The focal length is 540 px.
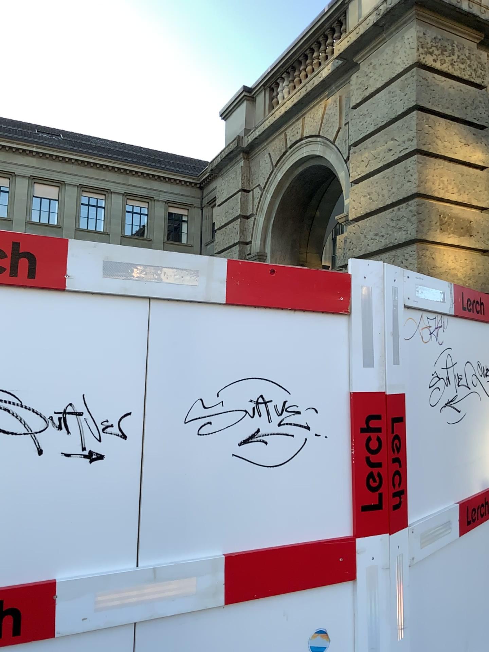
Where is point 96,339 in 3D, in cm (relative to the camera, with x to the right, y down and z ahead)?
(-43, 6, 160)

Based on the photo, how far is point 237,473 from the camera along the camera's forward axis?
178 cm

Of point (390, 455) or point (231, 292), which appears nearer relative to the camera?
point (231, 292)

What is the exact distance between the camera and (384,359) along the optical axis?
2.15 metres

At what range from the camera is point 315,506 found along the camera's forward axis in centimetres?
185

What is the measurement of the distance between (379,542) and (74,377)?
126cm

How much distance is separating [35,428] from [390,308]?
1.38 meters

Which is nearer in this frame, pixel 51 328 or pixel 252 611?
pixel 51 328

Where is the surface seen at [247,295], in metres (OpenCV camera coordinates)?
(0.01, -0.08, 1.79)

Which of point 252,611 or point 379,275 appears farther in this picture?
point 379,275

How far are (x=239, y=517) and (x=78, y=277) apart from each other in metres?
0.92

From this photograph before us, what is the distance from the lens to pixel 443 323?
8.25 ft

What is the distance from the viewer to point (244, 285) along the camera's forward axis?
5.87 feet

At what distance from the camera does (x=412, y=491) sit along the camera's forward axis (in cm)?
225

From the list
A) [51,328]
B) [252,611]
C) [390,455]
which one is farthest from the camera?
[390,455]

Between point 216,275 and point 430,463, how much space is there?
141cm

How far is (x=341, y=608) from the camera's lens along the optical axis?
185 centimetres

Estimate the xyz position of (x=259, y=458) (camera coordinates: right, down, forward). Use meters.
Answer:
(0.05, 0.46, 1.80)

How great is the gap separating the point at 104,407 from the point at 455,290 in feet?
5.60

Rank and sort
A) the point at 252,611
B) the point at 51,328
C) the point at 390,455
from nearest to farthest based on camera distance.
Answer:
the point at 51,328 < the point at 252,611 < the point at 390,455

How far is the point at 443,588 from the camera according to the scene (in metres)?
2.35

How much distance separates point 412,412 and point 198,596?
1.12 m

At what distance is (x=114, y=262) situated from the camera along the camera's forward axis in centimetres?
161
